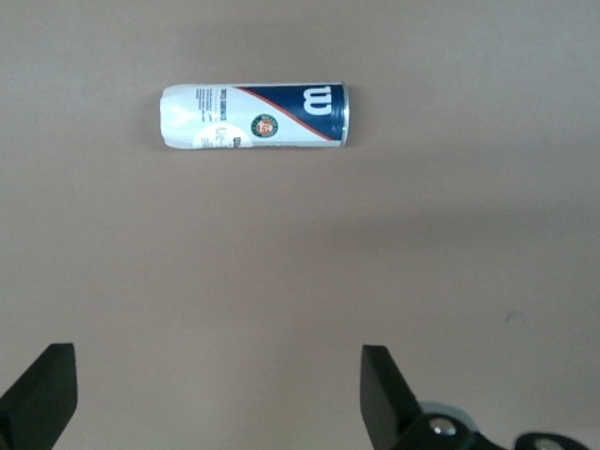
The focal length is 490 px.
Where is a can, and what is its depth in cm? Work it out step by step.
Position in the image: (251, 115)
Edge pixels: (160, 116), (348, 114)
Size in pixels = √((348 − 160)² + (116 − 114)²) = 188 px
Physical size ≈ 20.8 cm
Distance from the camera = focal length × physical size ÷ size in pixels = 490 × 20.8 ÷ 188 = 54.2 cm
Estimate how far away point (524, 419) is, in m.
0.67
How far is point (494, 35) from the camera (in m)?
0.59
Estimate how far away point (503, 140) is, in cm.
61.0
